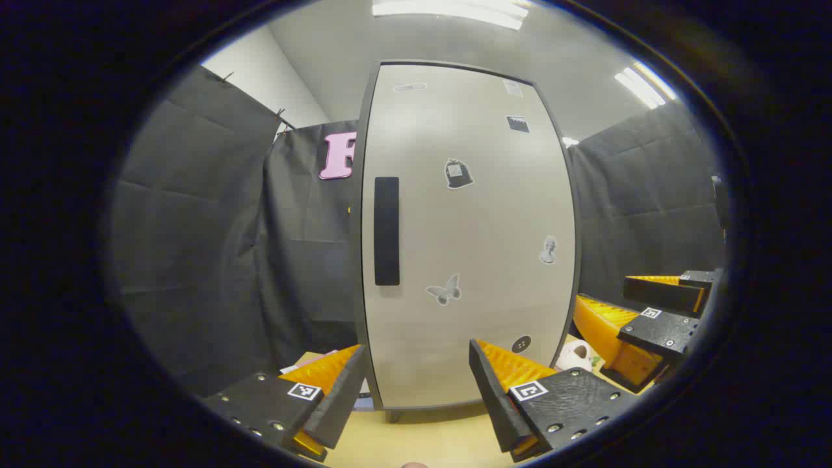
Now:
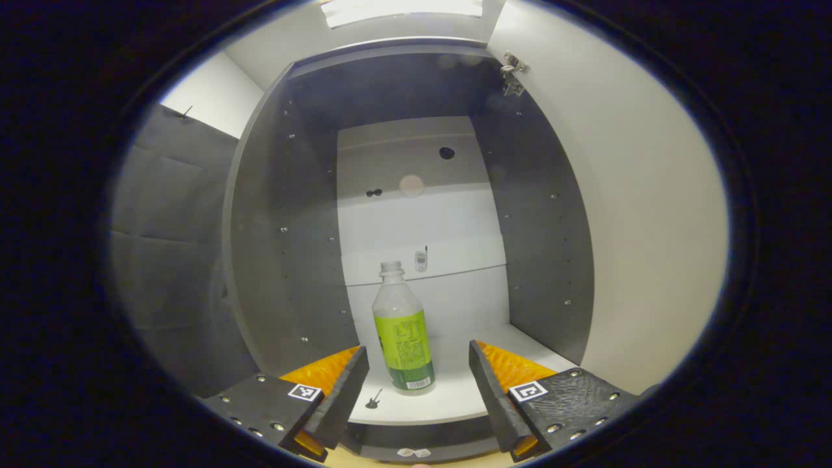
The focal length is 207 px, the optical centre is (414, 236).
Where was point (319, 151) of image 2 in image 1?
hidden
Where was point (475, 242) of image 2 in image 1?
hidden
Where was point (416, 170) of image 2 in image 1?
hidden
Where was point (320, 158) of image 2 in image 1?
hidden
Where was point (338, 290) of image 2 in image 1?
hidden
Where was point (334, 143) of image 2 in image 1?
hidden
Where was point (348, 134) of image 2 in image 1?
hidden
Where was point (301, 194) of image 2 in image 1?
hidden
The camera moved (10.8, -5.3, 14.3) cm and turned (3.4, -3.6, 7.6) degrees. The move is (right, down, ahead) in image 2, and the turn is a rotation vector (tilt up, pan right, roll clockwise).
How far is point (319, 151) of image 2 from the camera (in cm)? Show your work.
In image 1: hidden, so can't triangulate
Estimated depth ≈ 37.8 cm
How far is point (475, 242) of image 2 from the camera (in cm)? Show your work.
In image 1: hidden, so can't triangulate
Estimated depth ≈ 45.7 cm
